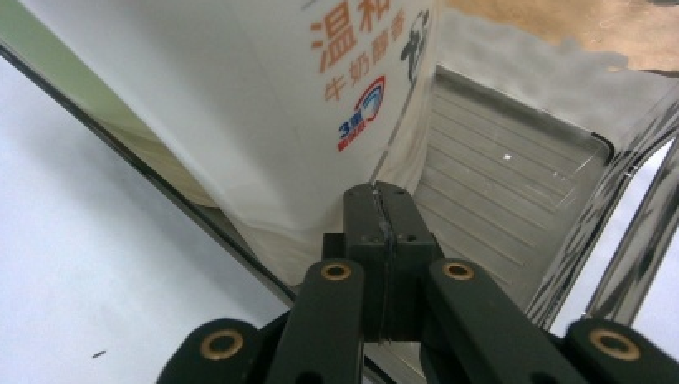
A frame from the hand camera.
Let me know the depth of the surface at (91,245).
A. 5 in
B. 11 in
C. 7 in
D. 16 in
Answer: C.
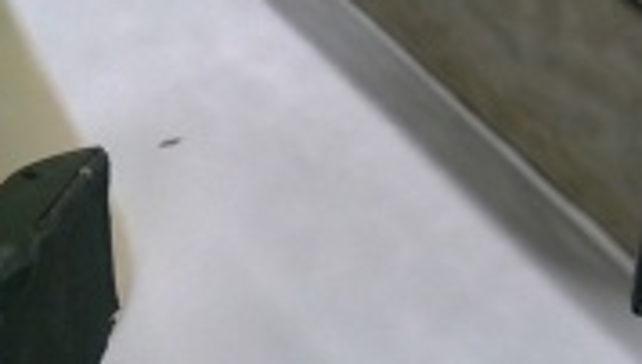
Let me know the depth of the surface at (485,99).
A. 3 in
B. 9 in
C. 5 in
Answer: B.
